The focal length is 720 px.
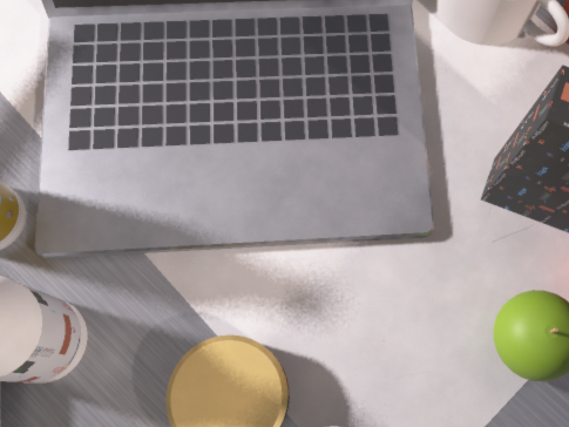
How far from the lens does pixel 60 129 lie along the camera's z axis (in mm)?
593

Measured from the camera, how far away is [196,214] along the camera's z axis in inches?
22.45

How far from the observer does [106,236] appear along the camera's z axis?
569mm

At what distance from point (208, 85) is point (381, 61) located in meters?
0.145

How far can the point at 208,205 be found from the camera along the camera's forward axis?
57.1 cm

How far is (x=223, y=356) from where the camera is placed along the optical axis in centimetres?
51.9

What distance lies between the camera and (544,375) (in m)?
0.496

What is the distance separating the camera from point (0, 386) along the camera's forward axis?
1.826 ft

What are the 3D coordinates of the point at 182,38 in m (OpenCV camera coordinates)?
(-0.085, -0.147, 0.608)

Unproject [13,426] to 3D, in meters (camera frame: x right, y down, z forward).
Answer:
(-0.195, 0.153, 0.549)

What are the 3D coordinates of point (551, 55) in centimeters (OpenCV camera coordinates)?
(23.3, -13.7, 60.5)

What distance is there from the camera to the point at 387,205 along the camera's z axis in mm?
565

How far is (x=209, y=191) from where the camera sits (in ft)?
1.884
